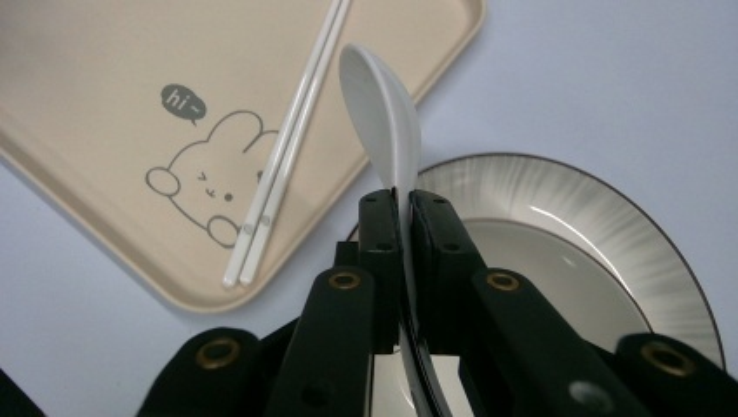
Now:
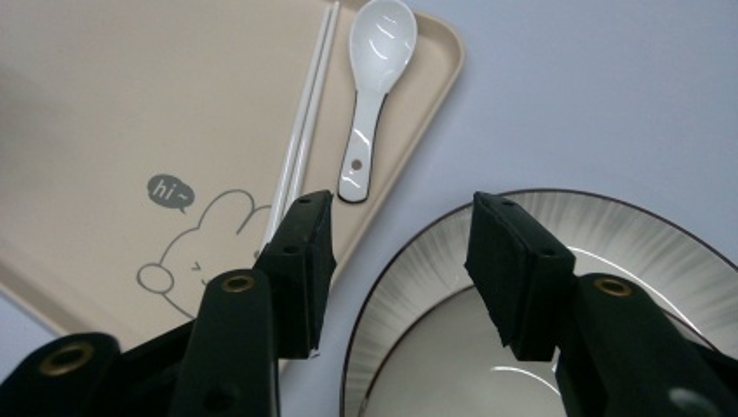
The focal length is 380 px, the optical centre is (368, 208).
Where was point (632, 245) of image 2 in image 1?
[597, 218]
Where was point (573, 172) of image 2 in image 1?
[562, 146]
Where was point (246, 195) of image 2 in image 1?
[256, 117]
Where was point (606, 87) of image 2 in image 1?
[612, 70]
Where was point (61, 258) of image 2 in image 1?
[74, 149]
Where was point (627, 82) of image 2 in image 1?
[633, 68]
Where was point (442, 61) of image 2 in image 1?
[462, 16]
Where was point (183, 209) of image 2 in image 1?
[194, 121]
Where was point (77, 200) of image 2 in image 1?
[91, 96]
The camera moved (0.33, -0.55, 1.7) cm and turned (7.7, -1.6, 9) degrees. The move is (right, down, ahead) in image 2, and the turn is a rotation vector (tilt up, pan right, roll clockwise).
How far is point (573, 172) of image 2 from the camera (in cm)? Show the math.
In image 1: (562, 146)
Lens distortion: small
With the camera's turn undone = (562, 146) rotated by (-7.7, 1.6, -9) degrees = (564, 167)
Shift in x = 564 - 573 = -9 px, too small to triangulate
Estimated depth: about 21.5 cm
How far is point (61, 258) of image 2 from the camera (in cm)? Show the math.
In image 1: (74, 149)
Lens distortion: small
With the camera's turn undone = (74, 149) rotated by (-7.7, 1.6, -9) degrees = (90, 246)
Shift in x = 90 - 61 = 29 px
Pixels from centre = 90 - 368 = -278 px
Depth = (focal length * move right - pixels from centre * move ahead) / shift = (380 * 0.33 - (-278) * 1.7) / 29 = (125.4 - (-472.6)) / 29 = 598 / 29 = 20.6 cm
